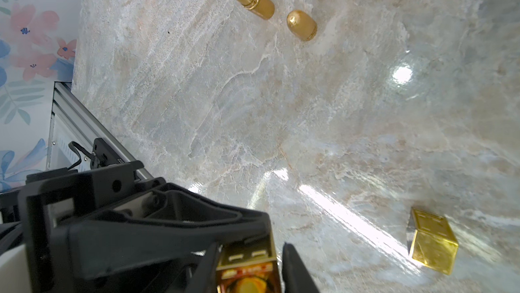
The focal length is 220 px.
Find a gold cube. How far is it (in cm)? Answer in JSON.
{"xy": [432, 240], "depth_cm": 14.9}
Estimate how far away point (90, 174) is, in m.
0.118
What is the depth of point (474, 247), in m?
0.167
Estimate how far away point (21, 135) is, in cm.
50.2
